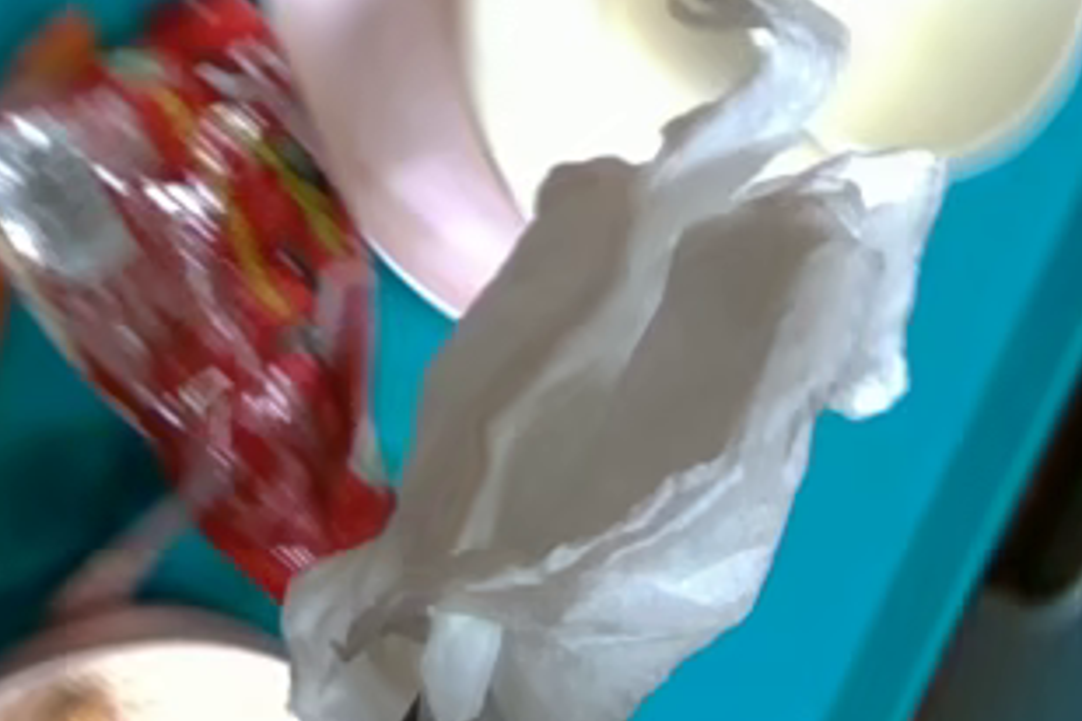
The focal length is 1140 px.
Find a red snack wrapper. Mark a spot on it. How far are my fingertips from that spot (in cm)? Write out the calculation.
Where the fingertips would meet: at (506, 689), depth ≈ 9.5 cm
Red snack wrapper: at (145, 194), depth ≈ 22.9 cm
Ahead = object depth - fingertip depth = 22.9 - 9.5 = 13.4 cm
Right of the fingertips ≈ -7.4 cm
Down from the fingertips ≈ -5.2 cm
Total distance = sqrt(ahead^2 + right^2 + down^2) = sqrt(13.4^2 + (-7.4)^2 + (-5.2)^2) = 16.2 cm
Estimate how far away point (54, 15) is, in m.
0.24
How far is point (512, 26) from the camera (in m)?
0.23
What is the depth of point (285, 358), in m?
0.24
